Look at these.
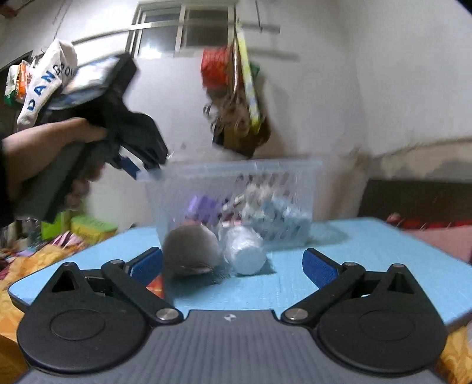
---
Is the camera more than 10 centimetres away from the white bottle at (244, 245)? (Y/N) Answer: Y
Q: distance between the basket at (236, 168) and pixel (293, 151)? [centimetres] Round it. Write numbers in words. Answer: one hundred five centimetres
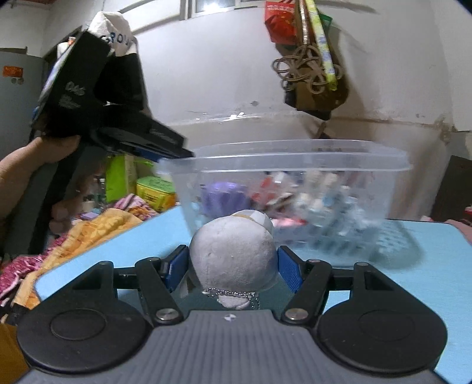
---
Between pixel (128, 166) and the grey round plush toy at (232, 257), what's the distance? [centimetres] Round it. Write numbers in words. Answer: one hundred twenty-two centimetres
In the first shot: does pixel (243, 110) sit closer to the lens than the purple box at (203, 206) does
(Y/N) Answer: N
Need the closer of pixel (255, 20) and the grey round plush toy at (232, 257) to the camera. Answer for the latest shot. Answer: the grey round plush toy at (232, 257)
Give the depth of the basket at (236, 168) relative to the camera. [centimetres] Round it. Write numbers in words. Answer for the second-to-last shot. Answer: twenty-eight centimetres
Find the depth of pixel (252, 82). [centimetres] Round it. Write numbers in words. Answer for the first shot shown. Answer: ninety-one centimetres
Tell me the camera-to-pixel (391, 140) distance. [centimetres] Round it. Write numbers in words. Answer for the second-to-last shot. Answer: one hundred two centimetres
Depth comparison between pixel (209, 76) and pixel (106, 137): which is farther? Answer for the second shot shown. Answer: pixel (209, 76)
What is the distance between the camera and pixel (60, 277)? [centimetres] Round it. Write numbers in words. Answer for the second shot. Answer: twenty-one centimetres
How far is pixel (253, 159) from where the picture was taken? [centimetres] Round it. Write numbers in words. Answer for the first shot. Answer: one hundred twenty-one centimetres
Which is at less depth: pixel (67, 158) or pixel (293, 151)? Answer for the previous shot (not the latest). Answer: pixel (67, 158)
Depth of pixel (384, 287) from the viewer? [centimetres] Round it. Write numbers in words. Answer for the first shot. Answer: six centimetres
